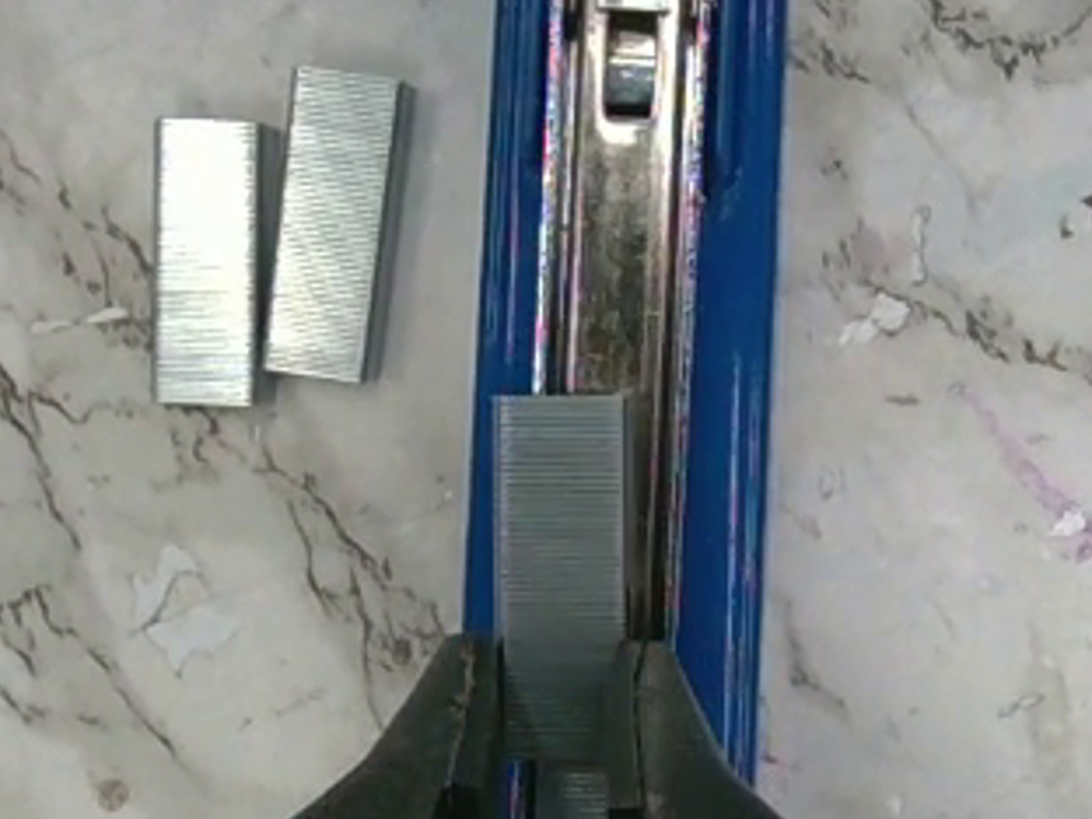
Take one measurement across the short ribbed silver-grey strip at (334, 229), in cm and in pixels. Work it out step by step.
True span ~ 3.5 cm
Edges: (316, 377), (354, 75)
Span in the image = sqrt((354 - 316)**2 + (377 - 75)**2) = 304 px
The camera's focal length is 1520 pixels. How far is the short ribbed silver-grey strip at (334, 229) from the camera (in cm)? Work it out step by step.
Depth = focal length * true span / span in the image = 1520 * 3.5 / 304 = 17.5 cm
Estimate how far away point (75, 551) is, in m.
0.188
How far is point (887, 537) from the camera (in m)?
0.182
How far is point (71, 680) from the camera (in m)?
0.190
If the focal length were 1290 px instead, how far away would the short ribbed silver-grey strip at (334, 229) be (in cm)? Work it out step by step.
Depth = focal length * true span / span in the image = 1290 * 3.5 / 304 = 14.9 cm
